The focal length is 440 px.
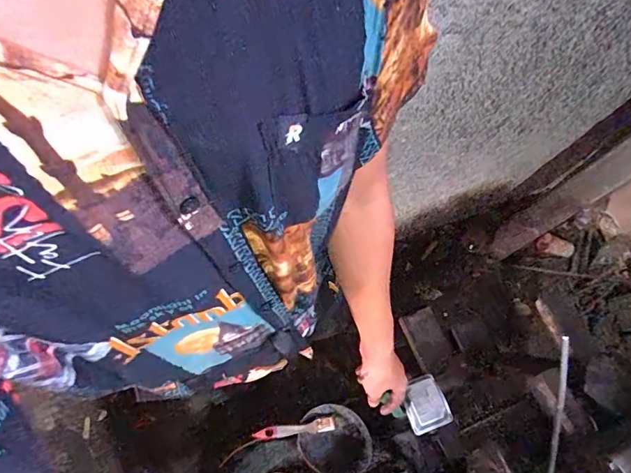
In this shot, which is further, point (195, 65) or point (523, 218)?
point (523, 218)

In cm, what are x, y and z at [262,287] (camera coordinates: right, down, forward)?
(-4.6, 4.5, 37.4)

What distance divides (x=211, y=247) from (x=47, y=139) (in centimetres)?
12.9

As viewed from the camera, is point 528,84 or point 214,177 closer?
point 214,177

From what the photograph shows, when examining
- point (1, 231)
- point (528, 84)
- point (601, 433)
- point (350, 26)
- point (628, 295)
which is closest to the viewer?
point (1, 231)

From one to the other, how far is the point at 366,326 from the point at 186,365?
22.9cm

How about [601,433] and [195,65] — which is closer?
[195,65]

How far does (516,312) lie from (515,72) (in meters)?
0.94

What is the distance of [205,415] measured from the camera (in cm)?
81.6

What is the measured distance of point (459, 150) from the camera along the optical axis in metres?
1.17

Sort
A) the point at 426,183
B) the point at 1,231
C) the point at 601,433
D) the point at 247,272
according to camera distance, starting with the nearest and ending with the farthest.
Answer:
1. the point at 1,231
2. the point at 247,272
3. the point at 601,433
4. the point at 426,183

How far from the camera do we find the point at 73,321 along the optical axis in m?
0.28

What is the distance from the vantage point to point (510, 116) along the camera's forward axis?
1.12m

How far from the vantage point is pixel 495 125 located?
112.6 centimetres

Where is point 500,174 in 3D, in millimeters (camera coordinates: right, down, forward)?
(607, -200, 1430)

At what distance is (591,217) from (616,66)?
0.75m

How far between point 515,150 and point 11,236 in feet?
4.43

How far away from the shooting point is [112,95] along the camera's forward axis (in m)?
0.18

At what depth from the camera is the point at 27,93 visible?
175 mm

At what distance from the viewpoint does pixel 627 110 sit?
142.4 centimetres

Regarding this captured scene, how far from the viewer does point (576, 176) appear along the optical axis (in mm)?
1559

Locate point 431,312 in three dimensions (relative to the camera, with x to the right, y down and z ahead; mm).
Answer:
(392, 259, 1451)

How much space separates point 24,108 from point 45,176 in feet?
0.10
